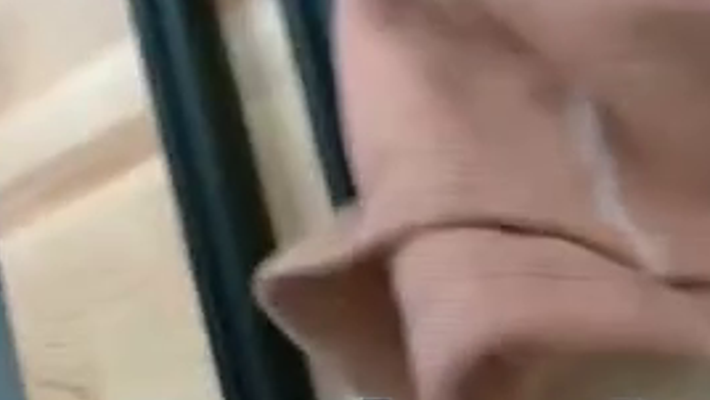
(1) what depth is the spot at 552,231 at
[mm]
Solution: 173 mm
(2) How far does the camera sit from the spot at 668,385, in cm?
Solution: 20.3 cm
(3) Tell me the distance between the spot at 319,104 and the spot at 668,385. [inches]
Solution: 4.8 in
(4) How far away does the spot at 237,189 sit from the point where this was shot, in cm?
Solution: 26.6 cm
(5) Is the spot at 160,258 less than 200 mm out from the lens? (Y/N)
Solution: N
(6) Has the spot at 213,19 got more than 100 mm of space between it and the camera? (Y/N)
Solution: Y
